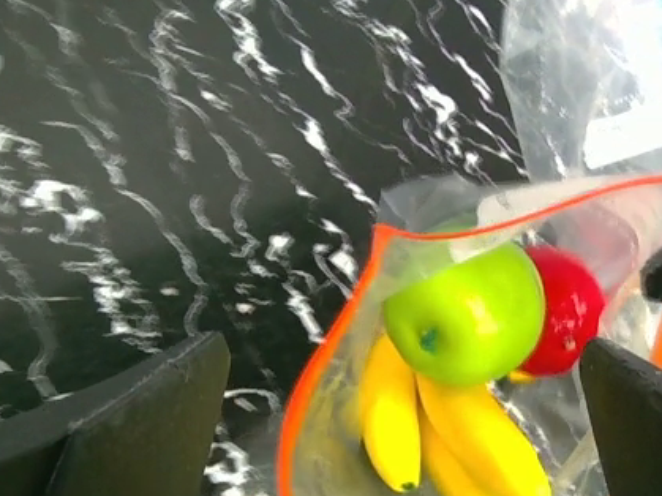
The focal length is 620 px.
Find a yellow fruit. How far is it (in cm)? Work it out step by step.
Pixel: (492, 447)
Edge pixels: (458, 460), (511, 419)
Apparent size = sqrt((511 - 458)^2 + (460 - 419)^2) = 67 px
Actual size ≈ 3.1 cm
Distance from the camera = focal length * actual size / apparent size = 620 * 3.1 / 67 = 28.7 cm
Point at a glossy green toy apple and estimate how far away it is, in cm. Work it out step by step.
Pixel: (463, 324)
Edge pixels: (402, 356), (541, 289)
Apparent size = sqrt((541 - 402)^2 + (356 - 289)^2) = 154 px
Actual size ≈ 6.9 cm
Distance from the camera = focal length * actual size / apparent size = 620 * 6.9 / 154 = 27.8 cm
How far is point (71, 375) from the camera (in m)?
0.36
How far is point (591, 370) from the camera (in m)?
0.14
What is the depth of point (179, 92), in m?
0.46
